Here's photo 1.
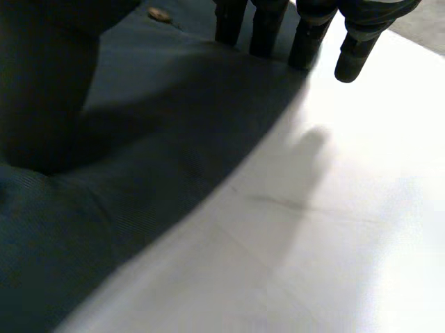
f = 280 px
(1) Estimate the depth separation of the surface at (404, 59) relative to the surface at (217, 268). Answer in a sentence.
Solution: The surface at (404, 59) is farther from the camera than the surface at (217, 268) by 268mm.
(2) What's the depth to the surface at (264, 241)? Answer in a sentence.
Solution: The depth of the surface at (264, 241) is 132mm.
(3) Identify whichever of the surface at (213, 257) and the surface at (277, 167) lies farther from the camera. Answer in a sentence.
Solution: Between the surface at (213, 257) and the surface at (277, 167), the one lying at greater depth is the surface at (277, 167).
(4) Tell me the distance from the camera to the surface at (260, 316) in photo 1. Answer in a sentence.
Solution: The estimated depth of the surface at (260, 316) in photo 1 from the camera is 109mm.
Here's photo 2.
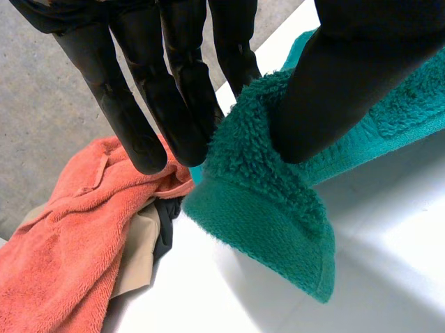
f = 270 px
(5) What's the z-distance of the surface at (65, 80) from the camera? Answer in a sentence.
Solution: The camera sees the surface at (65, 80) at a depth of 556mm.
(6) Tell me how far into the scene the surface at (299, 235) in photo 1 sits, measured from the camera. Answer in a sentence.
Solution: The range from the camera to the surface at (299, 235) in photo 1 is 139mm.
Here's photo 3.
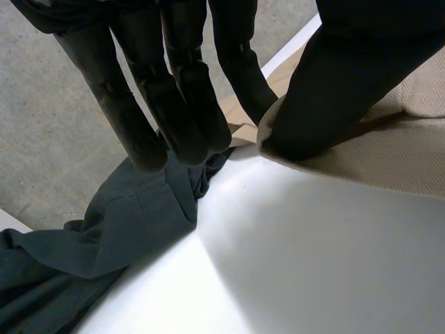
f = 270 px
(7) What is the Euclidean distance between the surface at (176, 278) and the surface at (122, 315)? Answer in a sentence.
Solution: The vector from the surface at (176, 278) to the surface at (122, 315) has a length of 57mm.
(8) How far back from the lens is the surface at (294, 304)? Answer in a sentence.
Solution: Seen from the camera, the surface at (294, 304) lies at a depth of 123mm.
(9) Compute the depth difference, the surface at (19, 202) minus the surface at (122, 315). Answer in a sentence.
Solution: The distance from the camera to the surface at (19, 202) exceeds that to the surface at (122, 315) by 322mm.
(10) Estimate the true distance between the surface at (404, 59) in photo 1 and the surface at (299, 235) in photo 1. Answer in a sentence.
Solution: The direct distance between the surface at (404, 59) in photo 1 and the surface at (299, 235) in photo 1 works out to 380mm.
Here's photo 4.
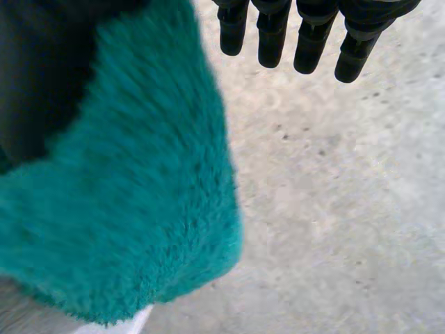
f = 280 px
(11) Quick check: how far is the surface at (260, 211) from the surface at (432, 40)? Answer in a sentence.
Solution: The distance from the surface at (260, 211) to the surface at (432, 40) is 433mm.
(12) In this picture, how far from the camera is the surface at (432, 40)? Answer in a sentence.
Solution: Looking through the camera, the surface at (432, 40) is about 481mm away.
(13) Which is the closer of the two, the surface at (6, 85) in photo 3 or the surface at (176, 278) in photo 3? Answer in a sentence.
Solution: Of the surface at (6, 85) in photo 3 and the surface at (176, 278) in photo 3, the lower depth value goes to the surface at (176, 278) in photo 3.
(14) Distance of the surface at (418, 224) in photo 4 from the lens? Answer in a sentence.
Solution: Looking through the camera, the surface at (418, 224) in photo 4 is about 512mm away.
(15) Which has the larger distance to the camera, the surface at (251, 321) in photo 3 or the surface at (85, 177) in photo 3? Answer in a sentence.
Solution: Ranking the surface at (251, 321) in photo 3 and the surface at (85, 177) in photo 3 by depth, the farther comes out as the surface at (85, 177) in photo 3.
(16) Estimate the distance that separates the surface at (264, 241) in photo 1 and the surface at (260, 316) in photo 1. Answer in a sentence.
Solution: Measured in 3D, the distance from the surface at (264, 241) in photo 1 to the surface at (260, 316) in photo 1 is 34mm.
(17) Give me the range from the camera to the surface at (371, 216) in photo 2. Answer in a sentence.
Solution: The surface at (371, 216) in photo 2 appears at a camera distance of 182mm.
